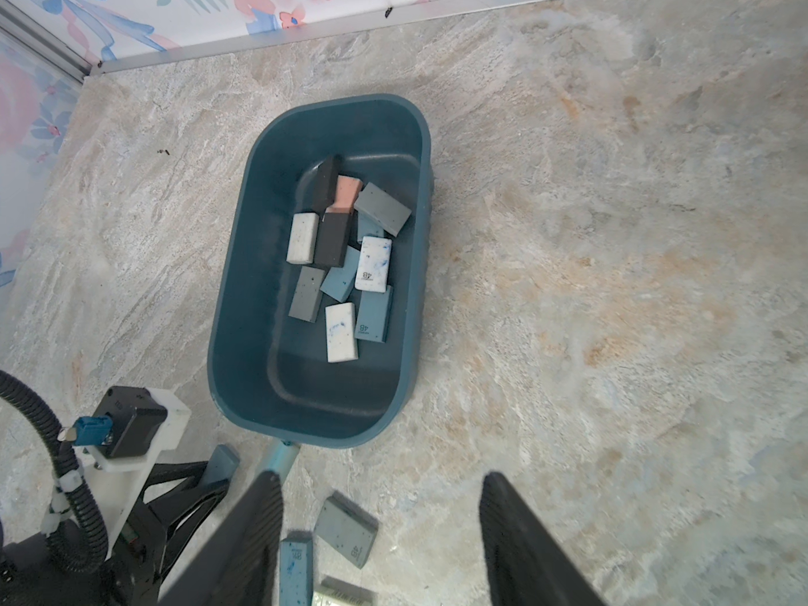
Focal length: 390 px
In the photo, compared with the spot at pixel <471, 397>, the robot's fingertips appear lower.
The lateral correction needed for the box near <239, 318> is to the left.
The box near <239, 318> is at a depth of 31.9 cm.
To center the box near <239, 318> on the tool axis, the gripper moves 12.1 cm left and 8.5 cm down.
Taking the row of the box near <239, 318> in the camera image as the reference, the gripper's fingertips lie below it.
